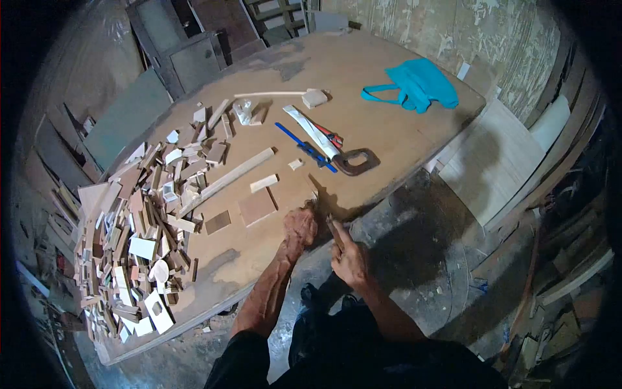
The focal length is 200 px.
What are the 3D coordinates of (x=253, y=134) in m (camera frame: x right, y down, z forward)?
(-0.225, -0.237, 0.665)

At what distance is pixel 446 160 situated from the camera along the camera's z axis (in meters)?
1.377

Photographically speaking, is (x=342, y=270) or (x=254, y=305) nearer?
(x=254, y=305)

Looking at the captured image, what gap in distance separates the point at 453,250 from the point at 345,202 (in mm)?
1235

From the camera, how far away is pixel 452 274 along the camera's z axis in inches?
44.76

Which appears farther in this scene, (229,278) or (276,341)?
(276,341)

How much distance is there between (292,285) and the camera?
4.257 ft

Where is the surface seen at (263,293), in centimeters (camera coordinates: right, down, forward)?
(-9.6, 17.0, 32.9)

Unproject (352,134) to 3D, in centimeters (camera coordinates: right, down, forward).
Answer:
(12.0, -21.9, 62.7)

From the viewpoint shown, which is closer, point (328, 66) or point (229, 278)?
point (229, 278)

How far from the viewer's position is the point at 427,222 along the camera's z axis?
1.318m

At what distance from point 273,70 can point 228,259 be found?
90.4 centimetres

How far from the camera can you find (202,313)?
0.445 metres

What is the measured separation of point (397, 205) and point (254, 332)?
1340 mm

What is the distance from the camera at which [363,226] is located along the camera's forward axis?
1349mm

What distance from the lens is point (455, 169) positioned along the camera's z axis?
1.306 meters

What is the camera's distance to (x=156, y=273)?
1.523 feet

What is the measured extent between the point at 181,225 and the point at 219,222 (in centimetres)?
14.7

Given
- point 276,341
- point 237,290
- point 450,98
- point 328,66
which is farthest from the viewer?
point 276,341

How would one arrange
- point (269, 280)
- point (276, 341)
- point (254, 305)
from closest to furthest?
point (254, 305) → point (269, 280) → point (276, 341)

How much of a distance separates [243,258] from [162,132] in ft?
2.948

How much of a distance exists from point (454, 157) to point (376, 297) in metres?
1.488

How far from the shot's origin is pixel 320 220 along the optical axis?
1.695 ft
